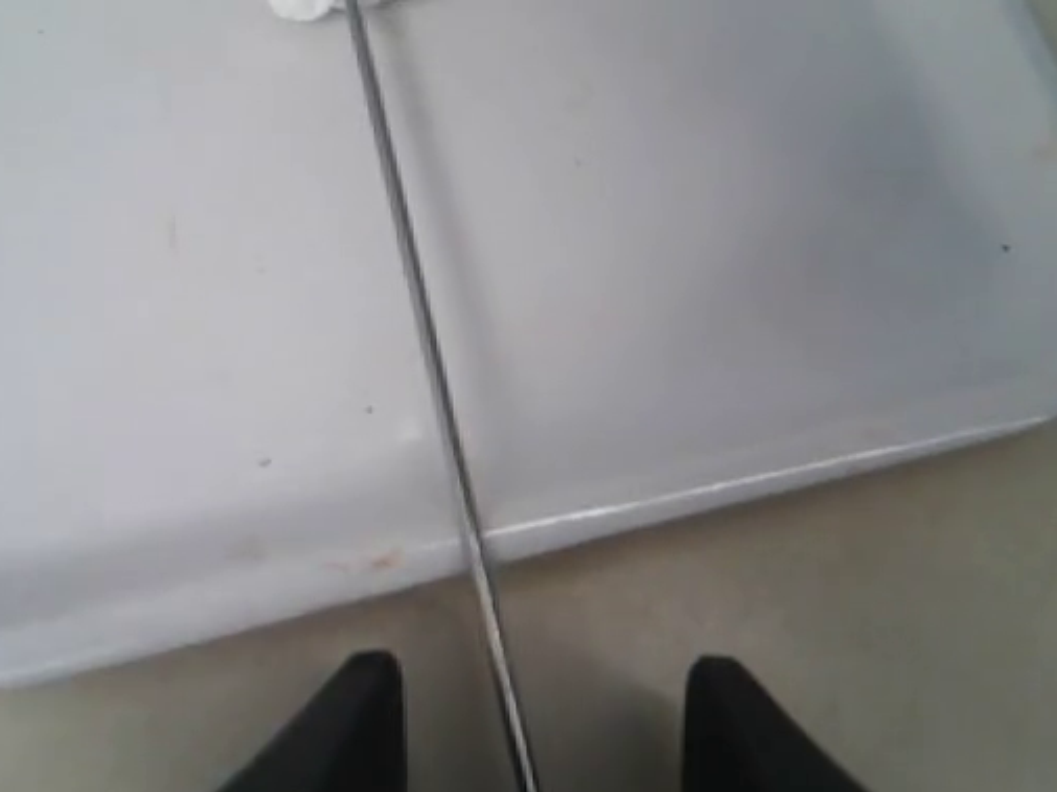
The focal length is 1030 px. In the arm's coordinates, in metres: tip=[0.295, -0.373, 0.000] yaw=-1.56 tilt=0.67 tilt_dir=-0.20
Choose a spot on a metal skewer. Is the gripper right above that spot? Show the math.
Metal skewer: at (519, 736)
Spot straight below the gripper: (535, 731)
Offset right in the picture ≈ -0.002 m
Offset up in the picture ≈ -0.001 m
Picture right, in the arm's axes = (cos(yaw), sin(yaw)) = (cos(-1.56), sin(-1.56)) = (0.011, -1.000)
Picture up, in the arm's axes = (-sin(yaw), cos(yaw)) = (1.000, 0.011)
Move = offset right × picture right + offset up × picture up = -0.002 × (0.011, -1.000) + (-0.001) × (1.000, 0.011) = (-0.001, 0.002) m
Target = tip + move = (0.295, -0.373) + (-0.001, 0.002) = (0.294, -0.371) m
Length of the move = √((-0.001)² + 0.002²) = 0.002 m
Lined up (within 0.02 m)? 0.002 < 0.02, so yes
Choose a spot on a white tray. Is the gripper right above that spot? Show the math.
White tray: at (755, 249)
Spot straight below the gripper: (535, 731)
Offset right in the picture ≈ 0.034 m
Offset up in the picture ≈ 0.071 m
Picture right, in the arm's axes = (cos(yaw), sin(yaw)) = (cos(-1.56), sin(-1.56)) = (0.011, -1.000)
Picture up, in the arm's axes = (-sin(yaw), cos(yaw)) = (1.000, 0.011)
Move = offset right × picture right + offset up × picture up = 0.034 × (0.011, -1.000) + 0.071 × (1.000, 0.011) = (0.071, -0.033) m
Target = tip + move = (0.295, -0.373) + (0.071, -0.033) = (0.366, -0.406) m
Length of the move = √(0.071² + (-0.033)²) = 0.078 m
Lined up (within 0.02 m)? 0.078 ≥ 0.02, so no
